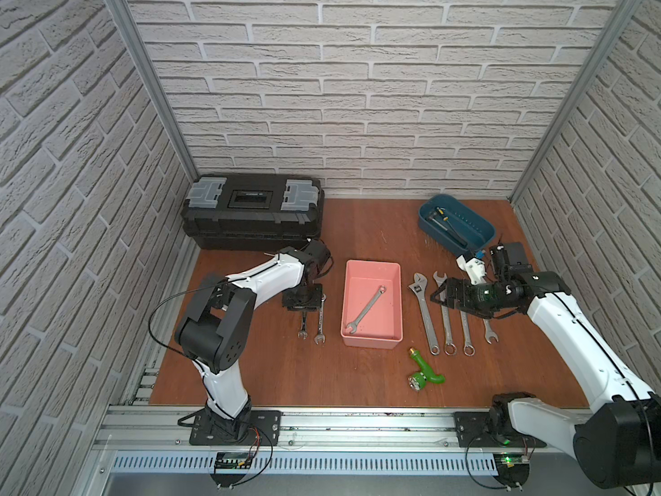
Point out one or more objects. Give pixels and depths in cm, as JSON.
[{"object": "black plastic toolbox", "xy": [289, 212], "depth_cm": 96.1}, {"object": "green toy drill", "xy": [417, 381], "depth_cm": 79.2}, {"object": "black tool in teal box", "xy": [438, 214], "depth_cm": 117.0}, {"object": "teal plastic storage box", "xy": [465, 233], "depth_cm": 114.2}]
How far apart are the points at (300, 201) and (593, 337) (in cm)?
74.0
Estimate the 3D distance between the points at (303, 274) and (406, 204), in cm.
64.9
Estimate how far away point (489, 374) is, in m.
0.840
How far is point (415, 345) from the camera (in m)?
0.890
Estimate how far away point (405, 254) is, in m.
1.075
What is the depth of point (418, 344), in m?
0.889
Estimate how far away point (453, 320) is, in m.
0.928
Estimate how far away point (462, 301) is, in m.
0.699
